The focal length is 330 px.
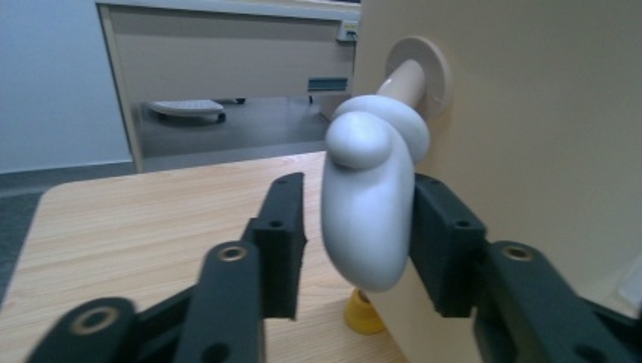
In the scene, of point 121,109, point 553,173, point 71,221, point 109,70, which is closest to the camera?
point 553,173

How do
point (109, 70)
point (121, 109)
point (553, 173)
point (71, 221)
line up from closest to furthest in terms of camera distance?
point (553, 173) < point (71, 221) < point (109, 70) < point (121, 109)

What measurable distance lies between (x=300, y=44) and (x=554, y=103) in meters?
1.444

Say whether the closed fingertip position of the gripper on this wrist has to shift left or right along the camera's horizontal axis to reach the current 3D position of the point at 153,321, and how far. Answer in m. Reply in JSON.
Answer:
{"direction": "left", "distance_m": 0.042}

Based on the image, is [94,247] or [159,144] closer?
[94,247]

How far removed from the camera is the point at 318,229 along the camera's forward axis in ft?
1.191

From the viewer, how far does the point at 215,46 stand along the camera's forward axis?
1288 millimetres

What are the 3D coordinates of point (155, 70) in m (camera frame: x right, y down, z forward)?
(-0.638, -0.425, 1.253)

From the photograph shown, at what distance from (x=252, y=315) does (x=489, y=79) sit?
113 mm

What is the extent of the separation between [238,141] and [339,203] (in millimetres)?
1743

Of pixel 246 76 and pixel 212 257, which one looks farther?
pixel 246 76

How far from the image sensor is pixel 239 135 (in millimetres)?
1813

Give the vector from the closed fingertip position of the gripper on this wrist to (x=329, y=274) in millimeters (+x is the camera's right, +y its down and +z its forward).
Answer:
(-3, 80, 196)

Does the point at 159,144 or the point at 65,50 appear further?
the point at 159,144

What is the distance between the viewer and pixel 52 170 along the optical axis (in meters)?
1.243

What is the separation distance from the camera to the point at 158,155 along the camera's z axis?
1.547 m

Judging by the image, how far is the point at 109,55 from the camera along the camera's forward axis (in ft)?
3.785

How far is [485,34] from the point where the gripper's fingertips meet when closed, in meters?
0.077

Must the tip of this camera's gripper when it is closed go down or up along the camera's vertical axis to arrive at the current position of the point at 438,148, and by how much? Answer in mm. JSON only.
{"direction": "up", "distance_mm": 21}

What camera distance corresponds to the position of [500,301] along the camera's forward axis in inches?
2.42

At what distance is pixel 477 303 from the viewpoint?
74 millimetres

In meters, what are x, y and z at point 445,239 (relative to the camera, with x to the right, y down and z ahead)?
(0.028, 0.013, 0.074)

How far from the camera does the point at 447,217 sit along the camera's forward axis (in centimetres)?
7.6

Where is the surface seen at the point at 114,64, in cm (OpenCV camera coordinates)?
(-74.6, -42.1, 117.3)

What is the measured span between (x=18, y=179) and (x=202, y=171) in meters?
1.237

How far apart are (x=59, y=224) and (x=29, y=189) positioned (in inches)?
48.84

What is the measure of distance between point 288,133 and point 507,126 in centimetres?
183.2
